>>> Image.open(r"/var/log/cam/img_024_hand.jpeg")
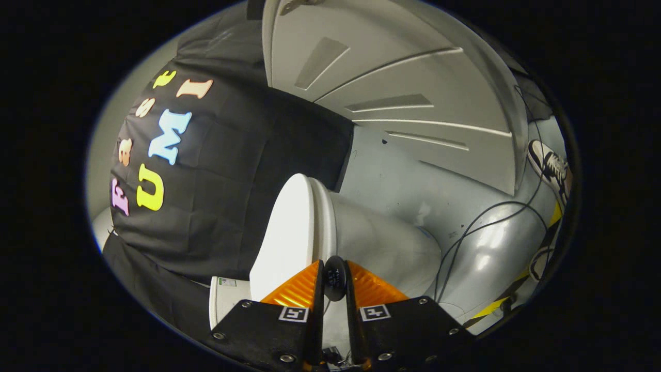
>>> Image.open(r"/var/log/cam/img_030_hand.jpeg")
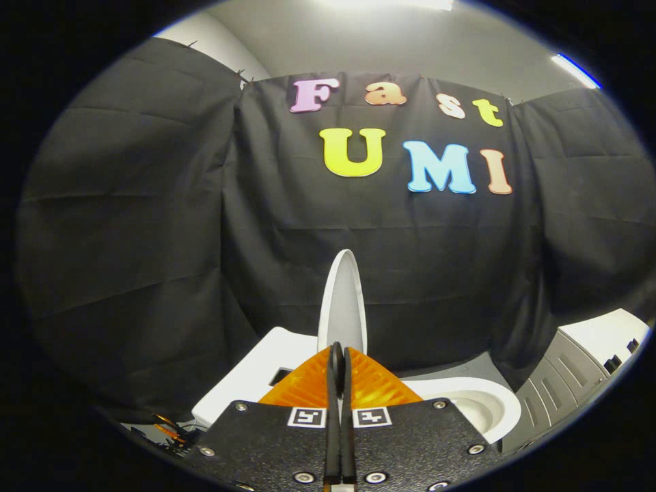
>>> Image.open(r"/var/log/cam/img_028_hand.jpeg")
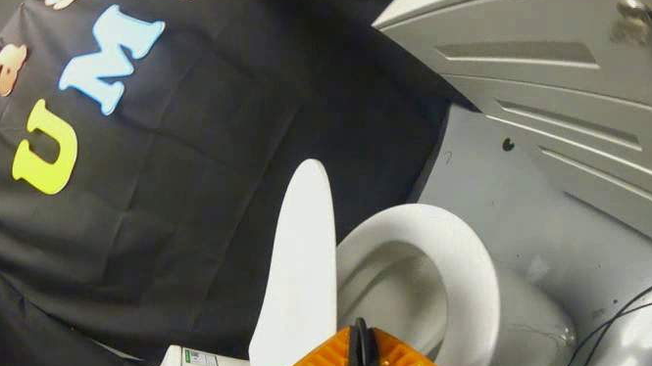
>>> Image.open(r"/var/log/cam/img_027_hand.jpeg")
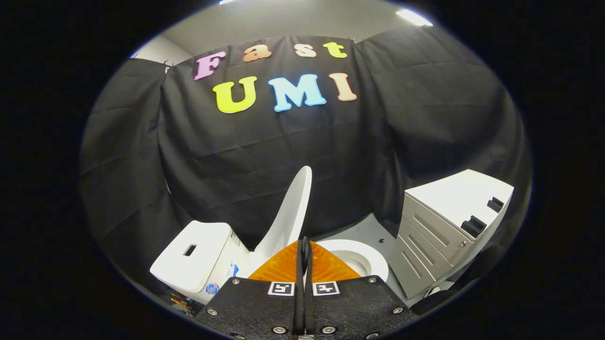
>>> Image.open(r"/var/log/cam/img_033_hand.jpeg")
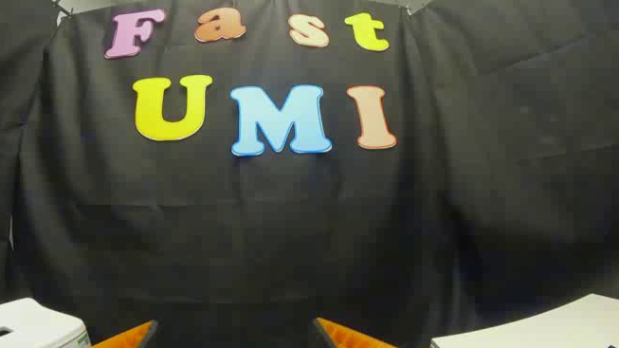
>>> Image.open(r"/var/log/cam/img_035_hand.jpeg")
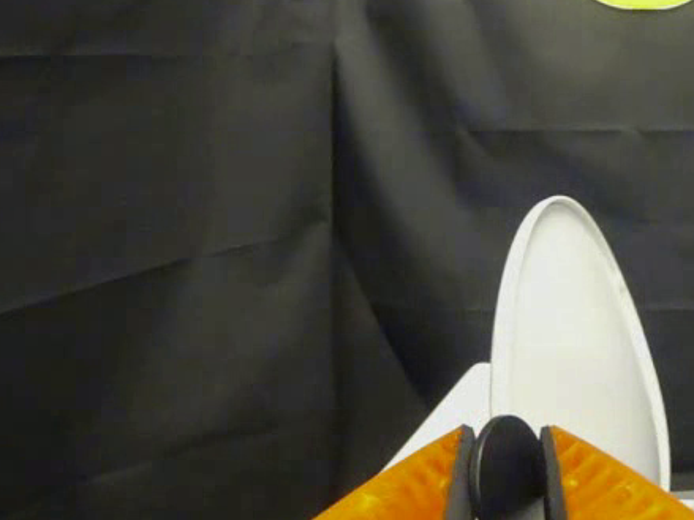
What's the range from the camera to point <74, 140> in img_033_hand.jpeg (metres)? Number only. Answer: 0.914
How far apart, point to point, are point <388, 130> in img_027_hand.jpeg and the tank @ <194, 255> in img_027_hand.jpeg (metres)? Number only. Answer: 1.344
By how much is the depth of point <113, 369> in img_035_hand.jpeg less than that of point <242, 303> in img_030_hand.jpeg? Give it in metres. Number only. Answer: 0.328
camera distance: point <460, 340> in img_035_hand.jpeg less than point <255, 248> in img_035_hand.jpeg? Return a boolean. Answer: False
